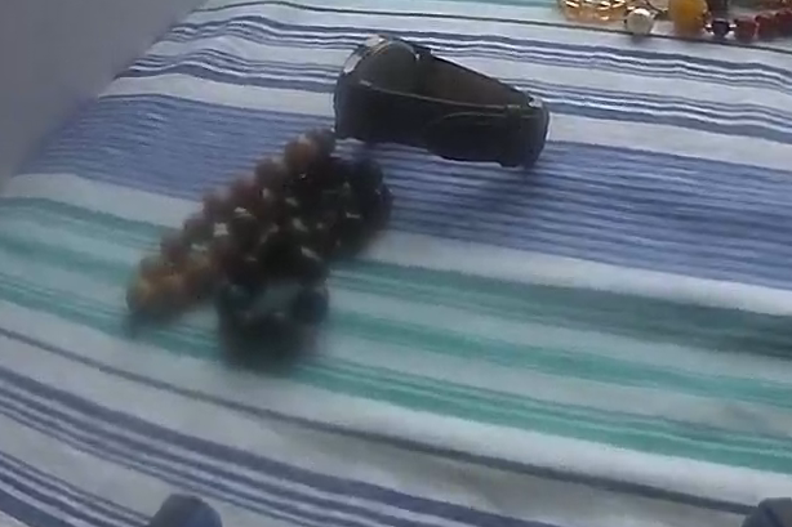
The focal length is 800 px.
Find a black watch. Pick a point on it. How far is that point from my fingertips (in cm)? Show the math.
Where the fingertips would meet: at (486, 498), depth ≈ 12.9 cm
Black watch: at (395, 94), depth ≈ 25.3 cm
Forward = object depth − fingertip depth = 25.3 − 12.9 = 12.4 cm
Right of the fingertips ≈ -2.9 cm
Down from the fingertips ≈ -9.7 cm
Total distance = √(forward² + right² + down²) = √(12.4² + (-2.9)² + (-9.7)²) = 16.0 cm
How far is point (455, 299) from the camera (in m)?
0.24
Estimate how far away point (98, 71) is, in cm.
33.6
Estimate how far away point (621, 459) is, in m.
0.20
